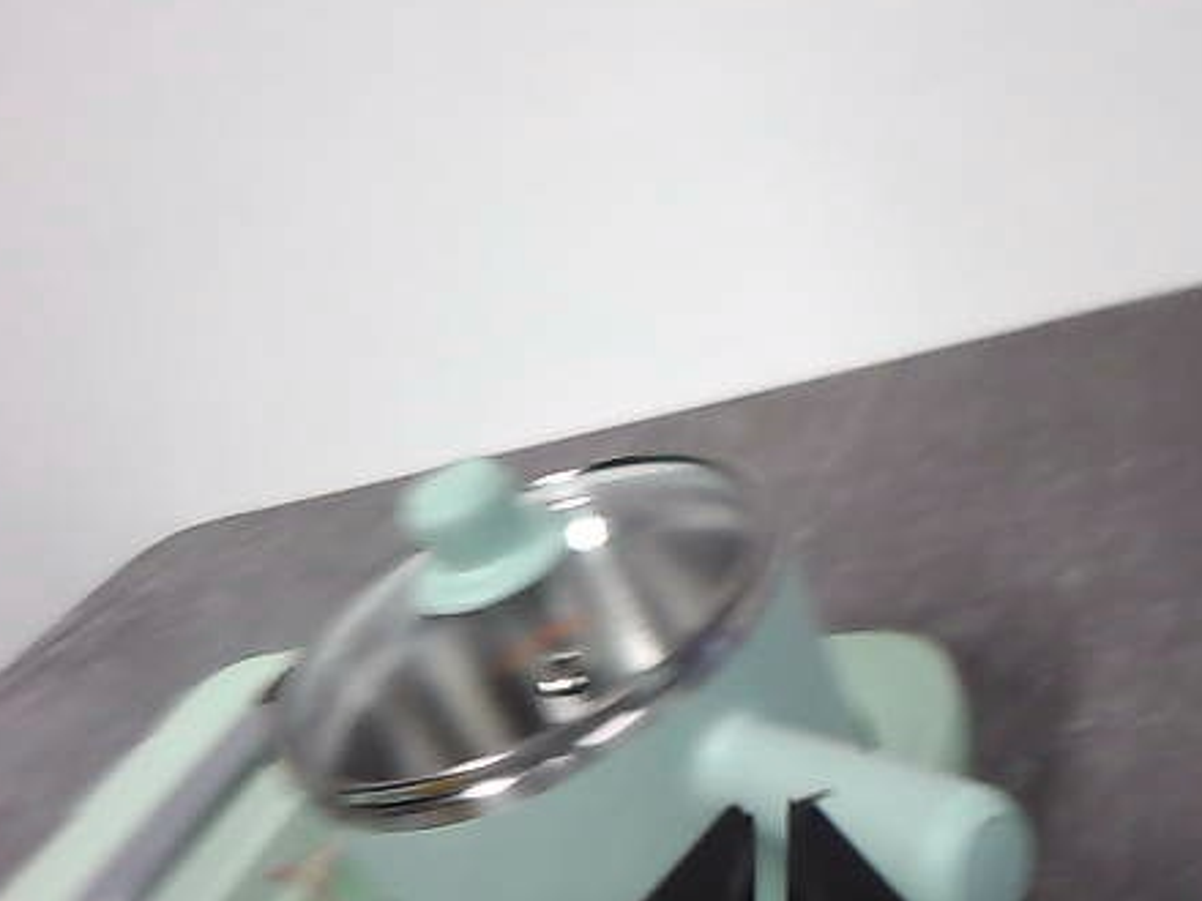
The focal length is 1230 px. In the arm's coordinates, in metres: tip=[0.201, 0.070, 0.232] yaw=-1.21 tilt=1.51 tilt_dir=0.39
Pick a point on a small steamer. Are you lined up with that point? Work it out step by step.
Small steamer: at (585, 842)
Going straight down, the gripper lands: below the picture
Offset right in the picture ≈ -0.087 m
Offset up in the picture ≈ 0.145 m
Picture right, in the arm's axes = (cos(yaw), sin(yaw)) = (cos(-1.21), sin(-1.21)) = (0.353, -0.936)
Picture up, in the arm's axes = (-sin(yaw), cos(yaw)) = (0.936, 0.353)
Move = offset right · picture right + offset up · picture up = -0.087 · (0.353, -0.936) + 0.145 · (0.936, 0.353) = (0.105, 0.133) m
Goal = tip + move = (0.201, 0.070) + (0.105, 0.133) = (0.306, 0.203) m
Length of the move = √(0.105² + 0.133²) = 0.169 m
Lined up (within 0.02 m)? 0.169 ≥ 0.02, so no
